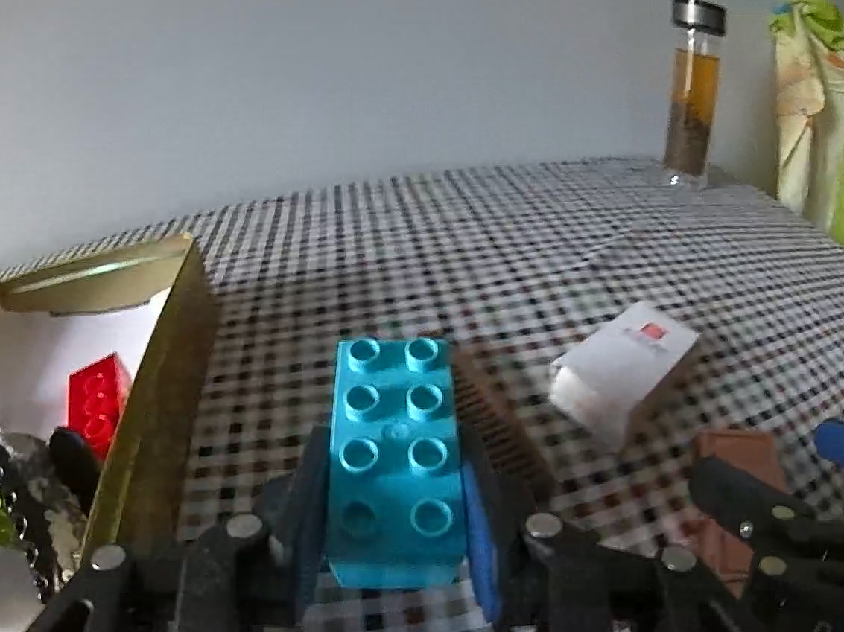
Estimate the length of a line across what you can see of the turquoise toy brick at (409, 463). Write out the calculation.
Physical size ≈ 3.0 cm
Edge pixels: (330, 463), (459, 463)
Apparent size = 459 - 330 = 129 px
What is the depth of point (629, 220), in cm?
33.8
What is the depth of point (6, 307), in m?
0.244
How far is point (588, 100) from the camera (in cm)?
42.5
